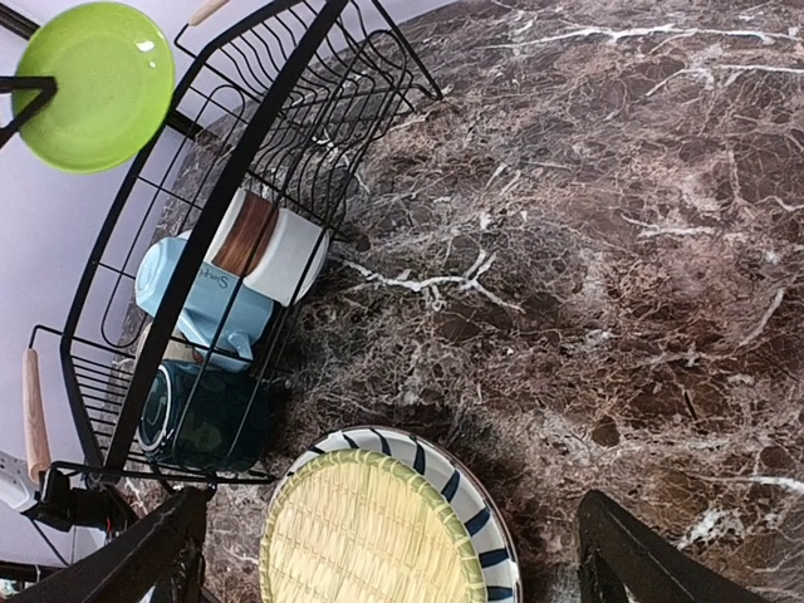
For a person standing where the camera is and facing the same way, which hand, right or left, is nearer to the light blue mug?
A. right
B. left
B.
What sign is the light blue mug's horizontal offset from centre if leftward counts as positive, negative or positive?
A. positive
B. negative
A.
